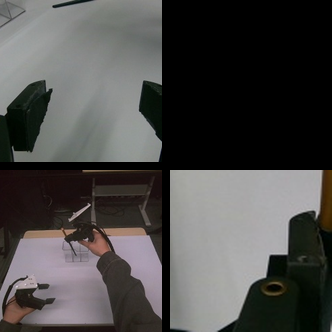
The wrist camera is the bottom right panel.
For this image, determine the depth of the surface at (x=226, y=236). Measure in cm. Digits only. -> 34.7
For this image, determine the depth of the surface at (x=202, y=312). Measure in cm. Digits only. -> 31.6
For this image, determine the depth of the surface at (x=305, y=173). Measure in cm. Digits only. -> 36.3
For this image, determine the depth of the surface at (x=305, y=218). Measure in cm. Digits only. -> 10.4
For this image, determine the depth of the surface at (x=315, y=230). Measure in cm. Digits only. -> 9.3
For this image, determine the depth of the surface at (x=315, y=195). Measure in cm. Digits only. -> 34.7
